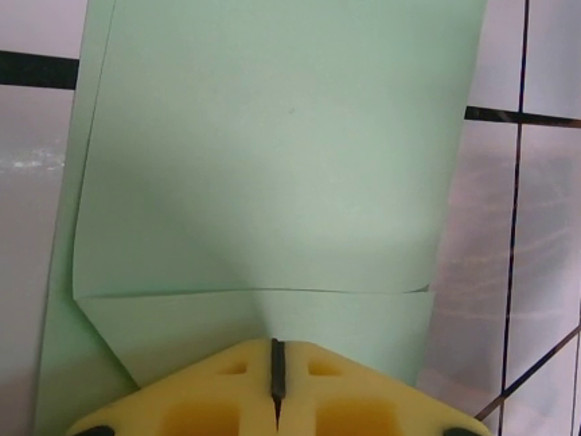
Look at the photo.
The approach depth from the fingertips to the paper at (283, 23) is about 1.2 inches.
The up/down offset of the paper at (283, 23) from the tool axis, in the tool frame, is 2.1 inches up.
